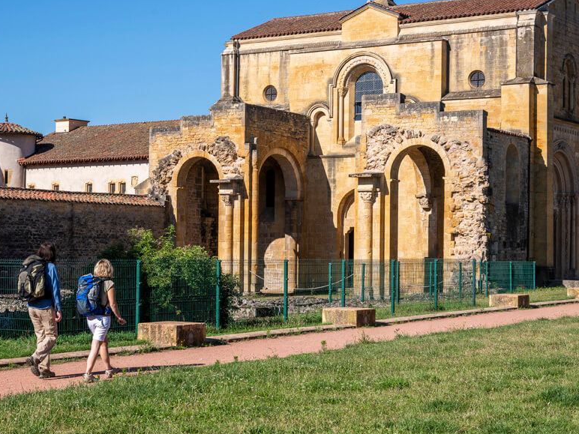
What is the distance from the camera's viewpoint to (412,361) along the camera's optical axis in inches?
455

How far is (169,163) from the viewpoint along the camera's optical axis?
105 ft

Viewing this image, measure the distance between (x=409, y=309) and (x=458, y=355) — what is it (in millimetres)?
8818

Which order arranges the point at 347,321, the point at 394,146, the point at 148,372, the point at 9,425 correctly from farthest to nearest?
the point at 394,146 → the point at 347,321 → the point at 148,372 → the point at 9,425

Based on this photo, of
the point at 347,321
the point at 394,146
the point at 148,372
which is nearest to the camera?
the point at 148,372

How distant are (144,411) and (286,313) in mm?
10790

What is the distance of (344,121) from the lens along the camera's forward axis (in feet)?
113

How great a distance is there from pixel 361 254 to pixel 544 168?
7.21 metres

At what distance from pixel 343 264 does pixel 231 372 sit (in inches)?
397

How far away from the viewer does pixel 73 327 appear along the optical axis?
58.0 feet

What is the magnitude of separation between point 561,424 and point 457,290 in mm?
17941

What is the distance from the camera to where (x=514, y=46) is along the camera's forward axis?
3150cm

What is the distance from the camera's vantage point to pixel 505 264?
26756 millimetres

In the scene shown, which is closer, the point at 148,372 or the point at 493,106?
the point at 148,372

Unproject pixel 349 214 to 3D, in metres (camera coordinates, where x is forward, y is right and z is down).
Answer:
(34.17, 2.25, -0.11)

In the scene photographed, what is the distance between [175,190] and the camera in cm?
3193

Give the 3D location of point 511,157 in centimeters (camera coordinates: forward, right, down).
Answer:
(3005, 740, -200)

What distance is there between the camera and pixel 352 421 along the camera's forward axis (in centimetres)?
803

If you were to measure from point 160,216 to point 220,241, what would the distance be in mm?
2335

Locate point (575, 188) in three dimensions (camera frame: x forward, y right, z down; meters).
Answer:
(34.58, 10.95, -1.09)

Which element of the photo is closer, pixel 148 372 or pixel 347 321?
pixel 148 372

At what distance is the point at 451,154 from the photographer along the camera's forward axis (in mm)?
28212
